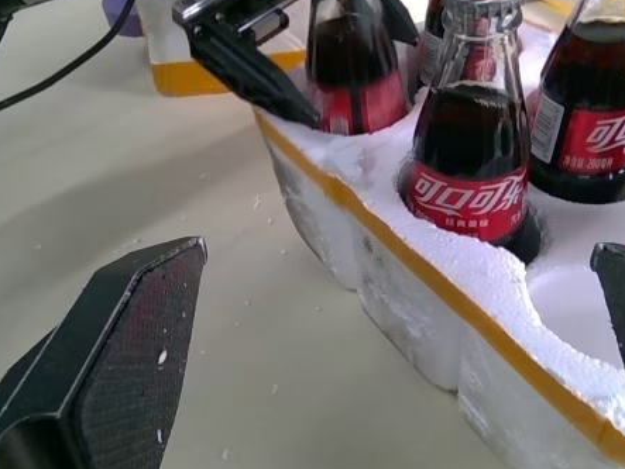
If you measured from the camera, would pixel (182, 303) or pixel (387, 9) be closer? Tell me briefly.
Between pixel (182, 303) and pixel (387, 9), the lens is nearest to pixel (182, 303).

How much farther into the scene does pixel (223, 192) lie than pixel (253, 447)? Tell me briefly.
Measured from the camera, pixel (223, 192) sits behind pixel (253, 447) by 5.4 inches.

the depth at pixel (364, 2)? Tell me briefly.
Along the camera's viewing axis, pixel (364, 2) is 9.5 inches out.

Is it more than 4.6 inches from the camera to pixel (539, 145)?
Yes.

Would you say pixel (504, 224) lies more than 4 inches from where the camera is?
Yes.

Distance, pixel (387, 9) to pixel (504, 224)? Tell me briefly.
Between pixel (387, 9) and pixel (504, 224), the distance is 5.1 inches.

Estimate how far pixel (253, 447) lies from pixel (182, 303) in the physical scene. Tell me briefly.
Taking depth into account, pixel (182, 303) and pixel (253, 447) are 7.8 inches apart.

